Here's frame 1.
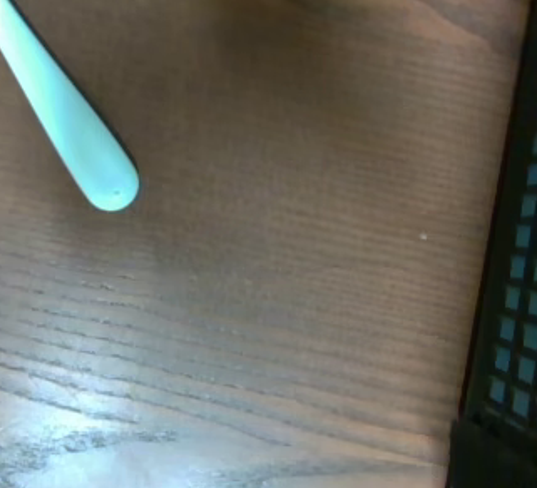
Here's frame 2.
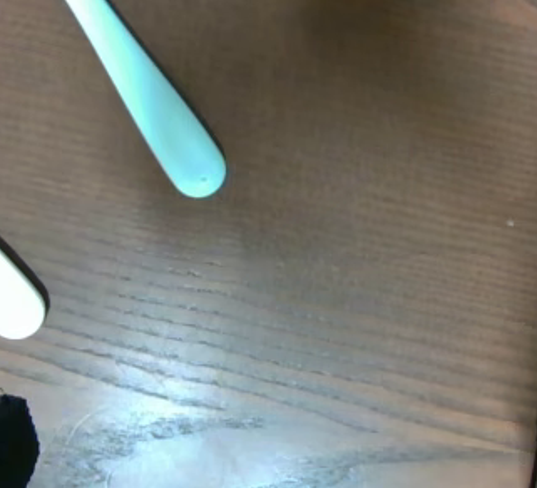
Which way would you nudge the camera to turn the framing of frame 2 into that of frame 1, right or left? Right
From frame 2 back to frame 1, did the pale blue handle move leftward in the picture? Yes
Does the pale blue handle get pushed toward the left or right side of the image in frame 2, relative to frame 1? Right
